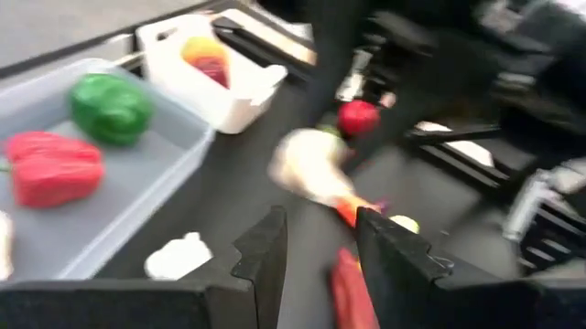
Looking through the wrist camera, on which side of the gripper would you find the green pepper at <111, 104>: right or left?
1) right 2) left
2
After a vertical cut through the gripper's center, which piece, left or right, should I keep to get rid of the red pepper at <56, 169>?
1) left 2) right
2
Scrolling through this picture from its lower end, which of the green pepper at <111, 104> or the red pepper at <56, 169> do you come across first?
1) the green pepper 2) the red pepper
2
